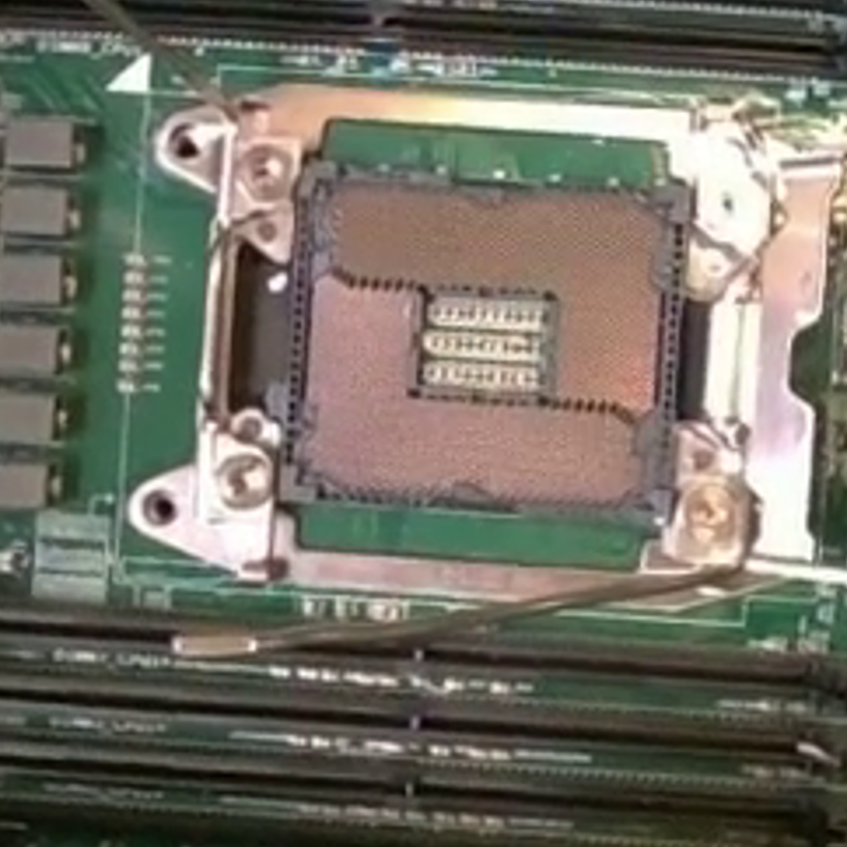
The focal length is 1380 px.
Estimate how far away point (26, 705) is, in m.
0.209
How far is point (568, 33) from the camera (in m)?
0.207
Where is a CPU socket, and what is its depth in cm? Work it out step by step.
Location: (488, 341)
Edge pixels: (293, 330), (677, 353)
Apparent size = √((677 − 293)² + (353 − 330)²) = 385 px
Real size ≈ 5.8 cm
Distance = focal length × real size / apparent size = 1380 × 5.8 / 385 = 20.8 cm
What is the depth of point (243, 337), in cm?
21.1
